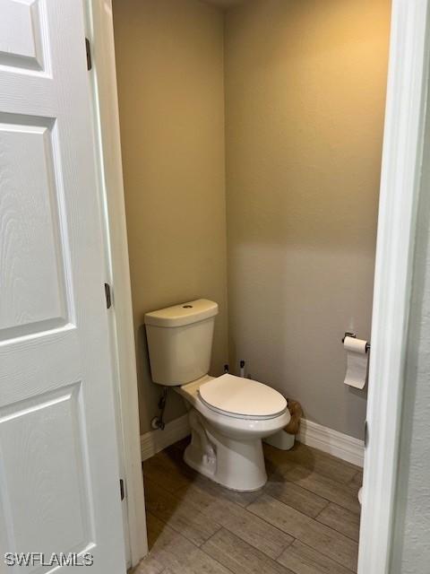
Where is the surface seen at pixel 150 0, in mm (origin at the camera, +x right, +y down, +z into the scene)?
(-311, -1388, 2016)

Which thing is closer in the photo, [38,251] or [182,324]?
[38,251]

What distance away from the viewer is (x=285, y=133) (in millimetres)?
2215

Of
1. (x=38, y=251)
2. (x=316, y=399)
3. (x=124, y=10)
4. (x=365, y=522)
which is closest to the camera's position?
(x=365, y=522)

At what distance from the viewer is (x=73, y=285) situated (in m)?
1.28

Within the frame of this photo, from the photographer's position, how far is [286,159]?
88.3 inches

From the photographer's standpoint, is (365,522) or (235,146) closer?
(365,522)

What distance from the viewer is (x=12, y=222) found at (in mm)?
1132

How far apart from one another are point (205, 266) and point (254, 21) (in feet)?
4.45

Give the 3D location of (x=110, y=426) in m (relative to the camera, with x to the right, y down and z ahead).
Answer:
(-0.36, 0.48, 1.45)

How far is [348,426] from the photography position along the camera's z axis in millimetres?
2234

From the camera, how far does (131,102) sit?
2.01 m

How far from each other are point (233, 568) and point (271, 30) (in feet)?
8.20

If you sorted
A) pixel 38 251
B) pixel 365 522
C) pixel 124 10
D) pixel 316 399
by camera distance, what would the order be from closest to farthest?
pixel 365 522 → pixel 38 251 → pixel 124 10 → pixel 316 399

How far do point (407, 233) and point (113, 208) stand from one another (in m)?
1.00

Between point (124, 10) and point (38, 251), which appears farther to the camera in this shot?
point (124, 10)

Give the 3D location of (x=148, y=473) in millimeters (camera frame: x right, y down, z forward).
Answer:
(-355, 990, 2213)

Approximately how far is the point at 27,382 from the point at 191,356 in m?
1.11

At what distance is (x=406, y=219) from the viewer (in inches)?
26.8

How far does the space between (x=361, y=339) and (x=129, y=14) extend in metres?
1.92

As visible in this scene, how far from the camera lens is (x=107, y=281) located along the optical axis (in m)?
1.44

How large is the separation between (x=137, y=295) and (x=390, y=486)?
1609mm

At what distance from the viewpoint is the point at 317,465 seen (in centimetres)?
224
